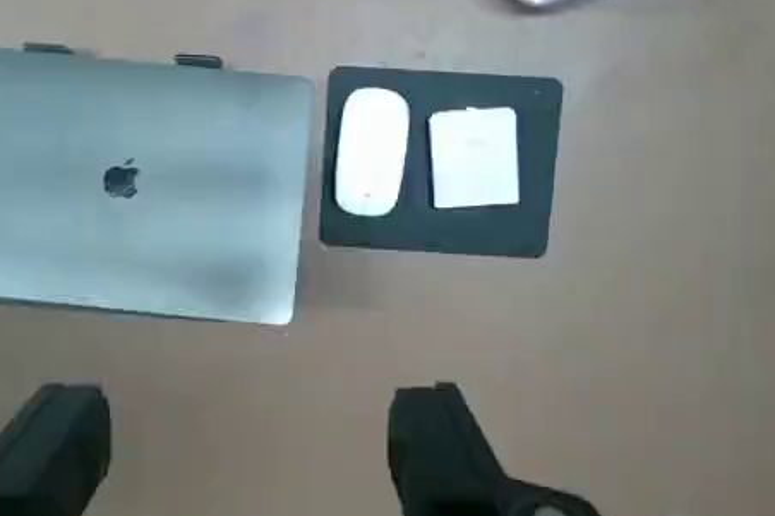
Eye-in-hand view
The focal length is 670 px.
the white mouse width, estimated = 6 cm
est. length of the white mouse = 11 cm
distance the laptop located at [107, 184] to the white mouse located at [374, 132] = 23 cm
